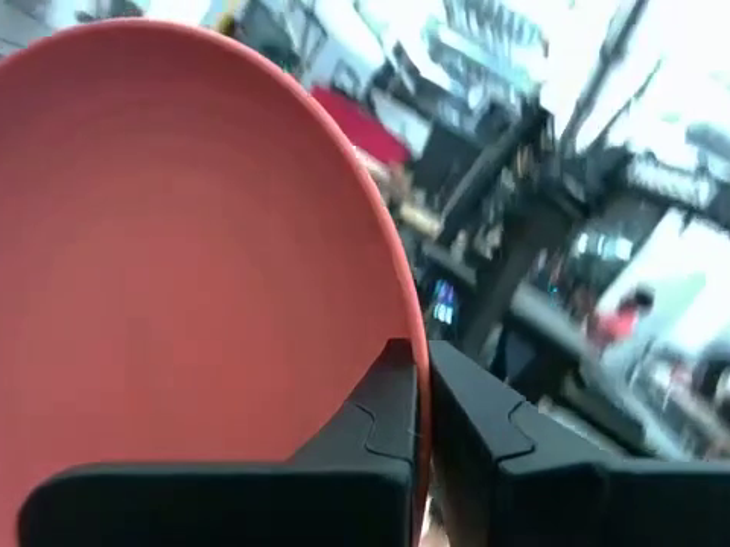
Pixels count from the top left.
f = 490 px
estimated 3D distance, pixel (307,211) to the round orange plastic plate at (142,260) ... 0.060 m
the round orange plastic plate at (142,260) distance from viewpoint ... 0.156 m
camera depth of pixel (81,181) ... 0.153 m
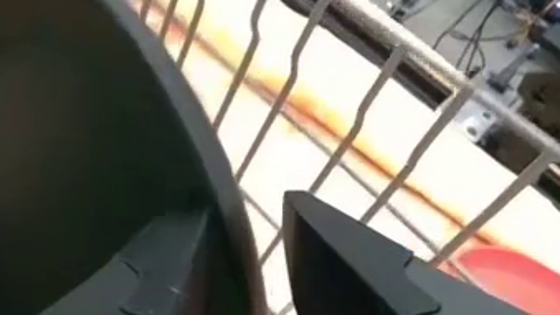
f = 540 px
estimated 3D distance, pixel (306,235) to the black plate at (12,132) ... 0.105 m
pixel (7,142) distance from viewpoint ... 0.153 m
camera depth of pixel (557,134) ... 0.529 m
